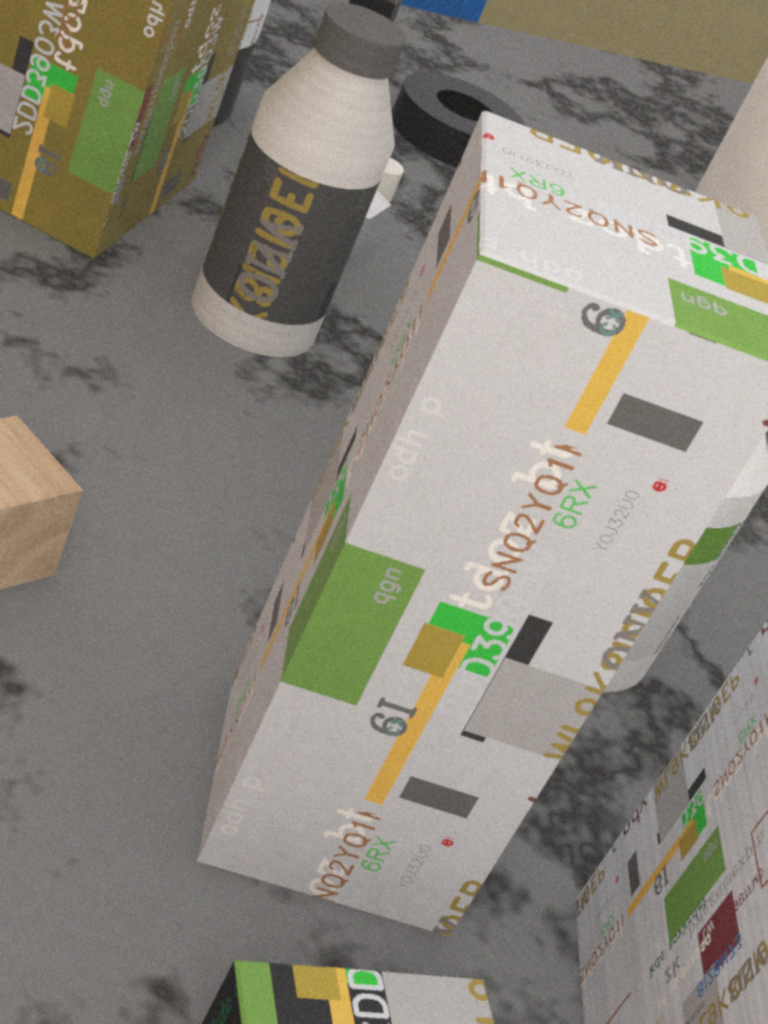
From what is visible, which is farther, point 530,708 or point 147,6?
point 147,6

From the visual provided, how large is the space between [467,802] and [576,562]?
7.9 cm

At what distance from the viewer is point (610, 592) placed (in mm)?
367

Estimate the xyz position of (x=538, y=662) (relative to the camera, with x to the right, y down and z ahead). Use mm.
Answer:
(36, 35, 380)

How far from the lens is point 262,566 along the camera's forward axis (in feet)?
1.736

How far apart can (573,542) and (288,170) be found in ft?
0.881

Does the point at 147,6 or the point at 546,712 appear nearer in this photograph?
the point at 546,712

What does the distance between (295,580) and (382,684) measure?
0.047m

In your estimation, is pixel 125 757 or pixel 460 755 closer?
pixel 460 755

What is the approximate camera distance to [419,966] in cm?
42.7

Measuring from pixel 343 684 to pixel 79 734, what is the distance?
0.313ft

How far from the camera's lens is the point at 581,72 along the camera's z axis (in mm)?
1012

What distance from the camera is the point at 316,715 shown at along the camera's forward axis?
0.393 m

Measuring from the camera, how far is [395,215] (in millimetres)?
762

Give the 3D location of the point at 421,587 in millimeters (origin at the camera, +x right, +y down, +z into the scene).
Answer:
(8, 17, 369)

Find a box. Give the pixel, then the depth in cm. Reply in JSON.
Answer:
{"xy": [491, 524], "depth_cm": 35.8}

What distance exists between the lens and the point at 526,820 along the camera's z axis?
483 mm

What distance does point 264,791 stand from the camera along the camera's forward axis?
40.9 centimetres
